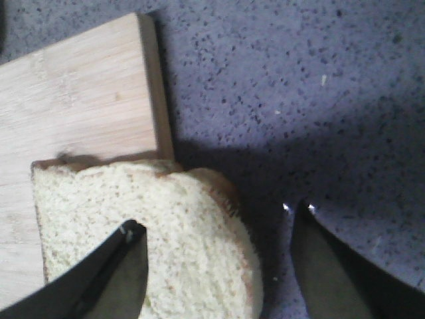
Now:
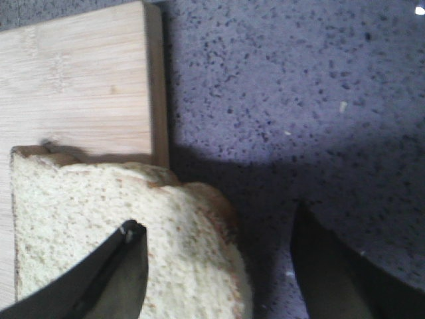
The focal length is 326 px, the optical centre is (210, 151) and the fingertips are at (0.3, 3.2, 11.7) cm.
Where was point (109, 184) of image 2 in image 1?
[121, 180]
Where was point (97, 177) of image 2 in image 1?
[110, 175]
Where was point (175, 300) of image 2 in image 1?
[191, 278]
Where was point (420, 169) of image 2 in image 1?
[398, 126]
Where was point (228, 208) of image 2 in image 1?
[230, 186]
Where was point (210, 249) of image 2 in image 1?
[216, 224]
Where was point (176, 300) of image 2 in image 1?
[192, 277]
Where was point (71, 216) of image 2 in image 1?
[90, 217]
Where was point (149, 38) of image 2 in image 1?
[145, 45]
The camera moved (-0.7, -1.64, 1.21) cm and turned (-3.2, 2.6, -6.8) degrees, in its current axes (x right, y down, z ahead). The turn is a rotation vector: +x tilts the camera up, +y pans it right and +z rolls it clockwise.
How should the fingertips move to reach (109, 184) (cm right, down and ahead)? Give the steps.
Match in image 1: (121, 180)
Lens distortion: small
With the camera's turn undone = (121, 180) rotated by (3.2, -2.6, 6.8) degrees = (103, 150)
Parallax in y = 150 - 184 = -34 px
Pixels from centre = 150 - 151 = -1 px
Depth = (focal length · move down - pixels from centre · move ahead) / parallax = (326 · (-1.64) - (-1) · 1.21) / (-34) = (-534.64 - (-1.21)) / (-34) = -533.43 / (-34) = 15.7 cm
Right of the camera = (x - centre x) · depth / focal length = (109 - 210) · 15.7 / 326 = -4.9 cm
Down from the camera = (y - centre y) · depth / focal length = (184 - 151) · 15.7 / 326 = 1.6 cm
From the fingertips = (right, down, depth) - fingertips = (-4.9, 1.6, 15.7) - (0.3, 3.2, 11.7) = (-5.2, -1.6, 4.0) cm
Between the fingers? no
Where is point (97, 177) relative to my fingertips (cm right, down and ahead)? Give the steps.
Match in image 1: (110, 175)
Lens distortion: small
With the camera's turn undone = (110, 175) rotated by (3.2, -2.6, 6.8) degrees = (93, 144)
Parallax in y = 144 - 177 = -33 px
Pixels from centre = 144 - 151 = -7 px
Depth = (focal length · move down - pixels from centre · move ahead) / parallax = (326 · (-1.64) - (-7) · 1.21) / (-33) = (-534.64 - (-8.47)) / (-33) = -526.17 / (-33) = 15.9 cm
Right of the camera = (x - centre x) · depth / focal length = (97 - 210) · 15.9 / 326 = -5.5 cm
Down from the camera = (y - centre y) · depth / focal length = (177 - 151) · 15.9 / 326 = 1.3 cm
From the fingertips = (right, down, depth) - fingertips = (-5.5, 1.3, 15.9) - (0.3, 3.2, 11.7) = (-5.8, -1.9, 4.2) cm
Between the fingers? no
